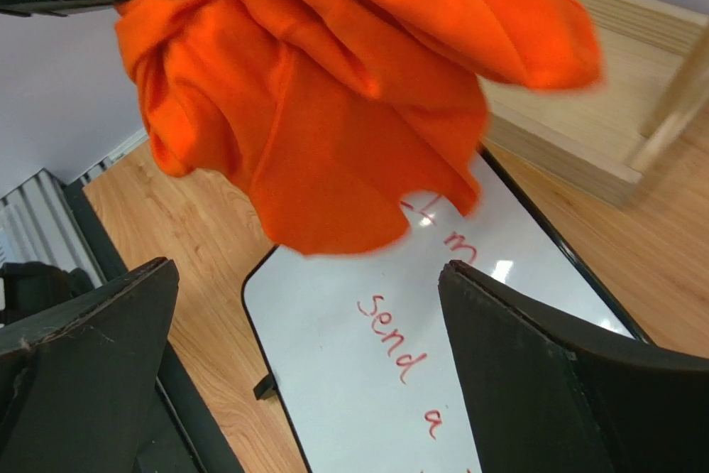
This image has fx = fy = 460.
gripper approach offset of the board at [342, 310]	4 inches
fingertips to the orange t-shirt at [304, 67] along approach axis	3 inches
